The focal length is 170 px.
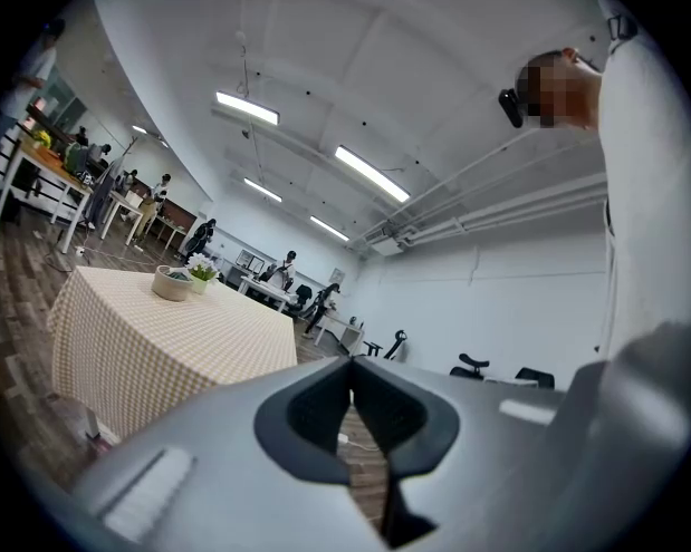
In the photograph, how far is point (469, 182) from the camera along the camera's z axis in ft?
6.806

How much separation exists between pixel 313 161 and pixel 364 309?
374.1 centimetres

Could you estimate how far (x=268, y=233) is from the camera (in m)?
5.039

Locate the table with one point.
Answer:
(176,344)

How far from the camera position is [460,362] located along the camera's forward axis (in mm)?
1689

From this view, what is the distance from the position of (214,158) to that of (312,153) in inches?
114.52

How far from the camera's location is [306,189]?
13.689ft

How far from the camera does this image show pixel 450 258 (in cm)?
266.8

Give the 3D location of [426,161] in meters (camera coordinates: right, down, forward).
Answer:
(1.283, -1.812, 2.187)

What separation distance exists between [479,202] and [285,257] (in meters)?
5.177

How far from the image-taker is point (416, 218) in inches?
123.41

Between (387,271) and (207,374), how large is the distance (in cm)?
436.4

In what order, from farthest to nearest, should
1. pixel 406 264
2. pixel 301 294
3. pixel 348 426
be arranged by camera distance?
1. pixel 301 294
2. pixel 406 264
3. pixel 348 426

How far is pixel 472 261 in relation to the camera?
2.215 m

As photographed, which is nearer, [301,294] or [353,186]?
[353,186]

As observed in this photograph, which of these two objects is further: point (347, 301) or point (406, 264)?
point (347, 301)

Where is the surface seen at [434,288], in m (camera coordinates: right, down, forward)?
(1.528, 0.214, 2.682)

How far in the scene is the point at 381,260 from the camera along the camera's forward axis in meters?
5.015
